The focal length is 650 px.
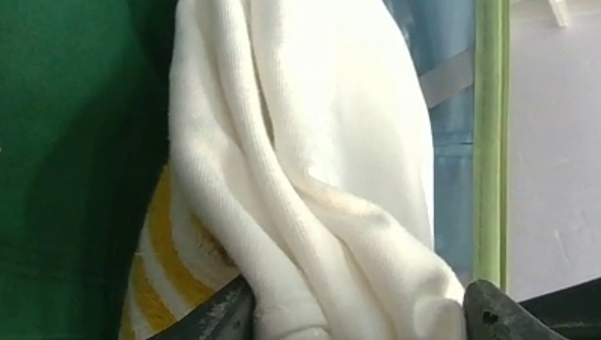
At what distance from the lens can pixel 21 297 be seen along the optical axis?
0.524 ft

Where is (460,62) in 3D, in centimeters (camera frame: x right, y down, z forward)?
(11.0, -7.3, 44.3)

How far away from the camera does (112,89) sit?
18.4 cm

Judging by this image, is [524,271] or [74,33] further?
[524,271]

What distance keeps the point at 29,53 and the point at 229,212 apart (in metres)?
0.057

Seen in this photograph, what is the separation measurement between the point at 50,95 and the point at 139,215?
5.7cm

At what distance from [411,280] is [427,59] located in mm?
350

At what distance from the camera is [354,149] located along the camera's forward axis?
16.8 centimetres

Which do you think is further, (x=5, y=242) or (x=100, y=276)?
(x=100, y=276)

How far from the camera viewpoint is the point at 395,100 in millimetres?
203

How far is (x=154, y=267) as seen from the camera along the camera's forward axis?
167 millimetres

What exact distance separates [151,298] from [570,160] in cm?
55.5

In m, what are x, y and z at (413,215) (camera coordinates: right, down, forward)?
(0.032, 0.013, 0.179)

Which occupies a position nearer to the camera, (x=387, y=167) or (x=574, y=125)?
(x=387, y=167)

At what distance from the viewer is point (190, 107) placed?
0.156 metres

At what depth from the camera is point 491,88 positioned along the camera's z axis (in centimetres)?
43.1

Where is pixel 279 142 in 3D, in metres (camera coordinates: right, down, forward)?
(-0.004, -0.006, 0.151)

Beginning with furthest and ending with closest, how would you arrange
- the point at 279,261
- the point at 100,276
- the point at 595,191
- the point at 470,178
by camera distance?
1. the point at 595,191
2. the point at 470,178
3. the point at 100,276
4. the point at 279,261

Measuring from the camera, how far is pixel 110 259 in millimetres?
198

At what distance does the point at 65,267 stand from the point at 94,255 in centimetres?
1.2

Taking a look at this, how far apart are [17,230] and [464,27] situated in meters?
0.359

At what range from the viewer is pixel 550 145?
25.13 inches

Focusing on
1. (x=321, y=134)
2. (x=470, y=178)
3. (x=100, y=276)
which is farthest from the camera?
(x=470, y=178)
